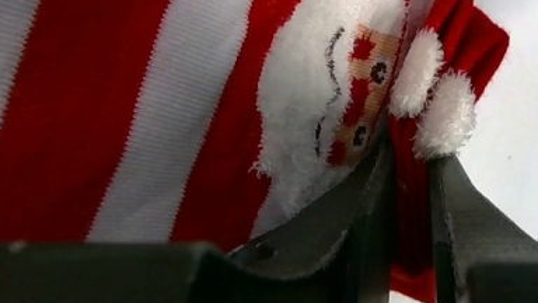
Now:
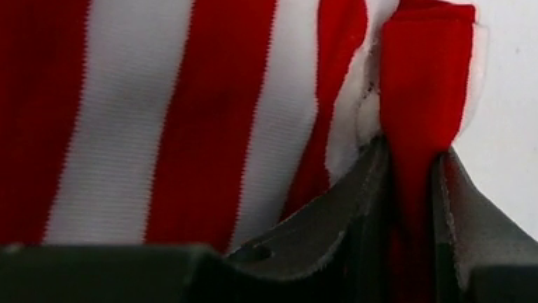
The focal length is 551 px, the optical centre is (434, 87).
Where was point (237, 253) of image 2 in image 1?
on the gripper
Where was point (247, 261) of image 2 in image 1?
on the gripper
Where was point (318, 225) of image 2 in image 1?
on the gripper
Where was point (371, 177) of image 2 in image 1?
on the gripper
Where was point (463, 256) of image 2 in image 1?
on the gripper
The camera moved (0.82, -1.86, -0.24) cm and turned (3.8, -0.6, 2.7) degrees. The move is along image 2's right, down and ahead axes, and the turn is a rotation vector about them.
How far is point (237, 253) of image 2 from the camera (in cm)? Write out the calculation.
Same point in image 1: it moves with the camera, so can't triangulate
Depth by eye: about 7.5 cm
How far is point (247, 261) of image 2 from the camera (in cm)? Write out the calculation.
Same point in image 1: it moves with the camera, so can't triangulate
Depth by eye: about 7.0 cm
